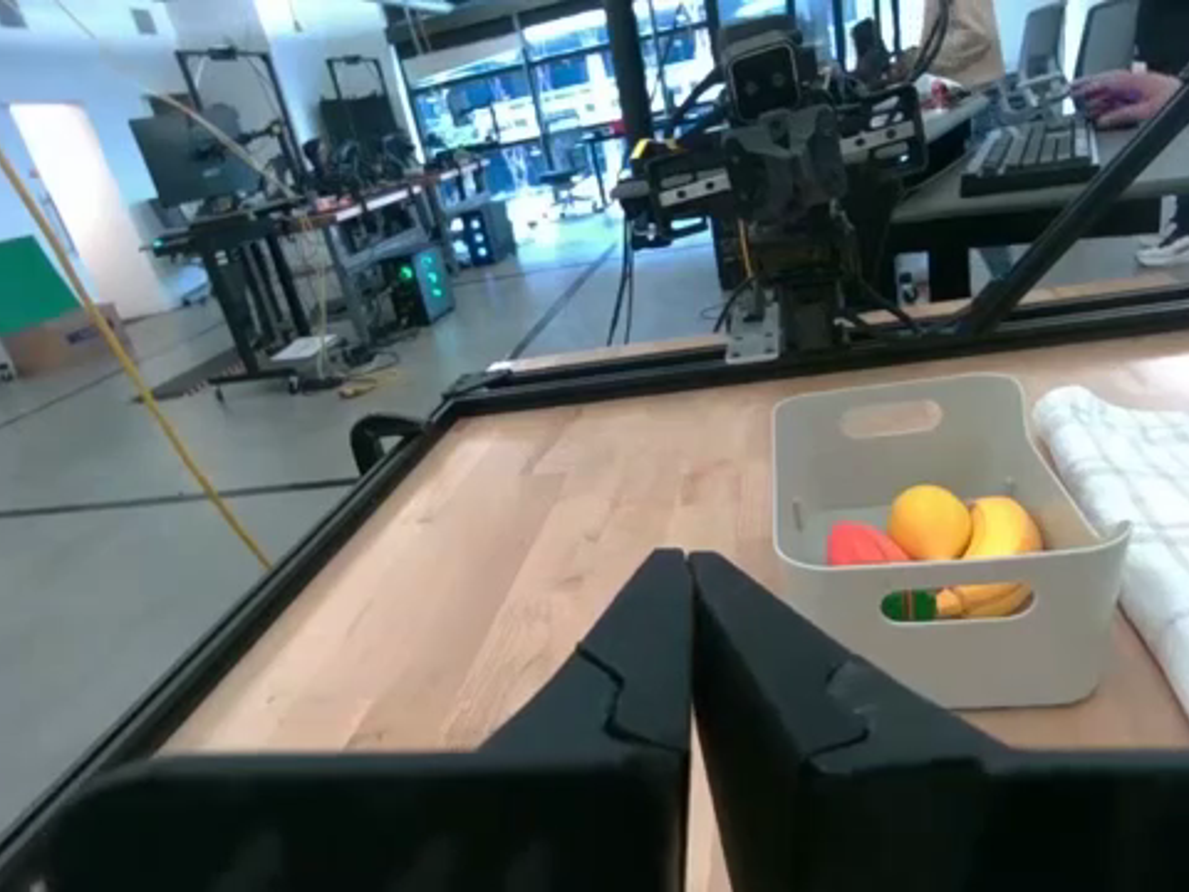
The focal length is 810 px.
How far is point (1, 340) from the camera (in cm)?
531.9
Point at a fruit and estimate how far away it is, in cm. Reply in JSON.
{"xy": [930, 521], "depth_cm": 41.6}
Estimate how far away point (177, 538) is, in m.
2.86
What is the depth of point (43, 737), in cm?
192.7
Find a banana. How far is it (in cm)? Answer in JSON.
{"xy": [1006, 533], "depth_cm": 40.0}
